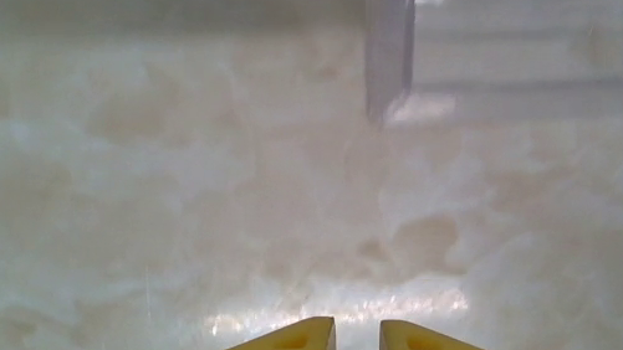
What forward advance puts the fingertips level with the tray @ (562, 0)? Something like 11.7 cm.
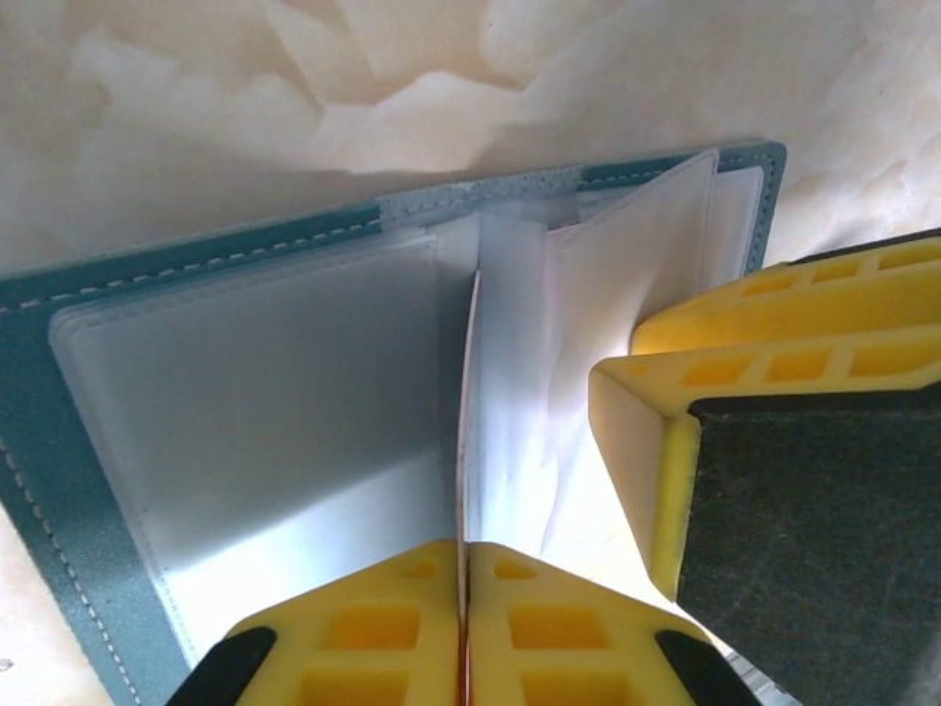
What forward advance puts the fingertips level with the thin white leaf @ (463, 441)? Something like 2.9 cm.
